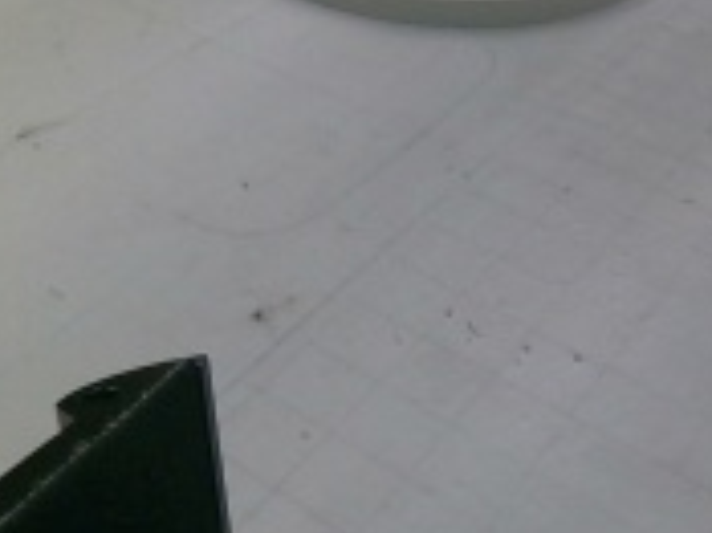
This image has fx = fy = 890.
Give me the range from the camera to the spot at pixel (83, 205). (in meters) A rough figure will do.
0.30 m

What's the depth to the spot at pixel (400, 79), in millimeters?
345 mm

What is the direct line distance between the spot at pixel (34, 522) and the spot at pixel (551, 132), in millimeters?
272 mm

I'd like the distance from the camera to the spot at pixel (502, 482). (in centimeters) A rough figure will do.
21 cm

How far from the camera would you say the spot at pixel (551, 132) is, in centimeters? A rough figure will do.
32 cm

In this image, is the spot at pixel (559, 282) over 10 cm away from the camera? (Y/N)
Y

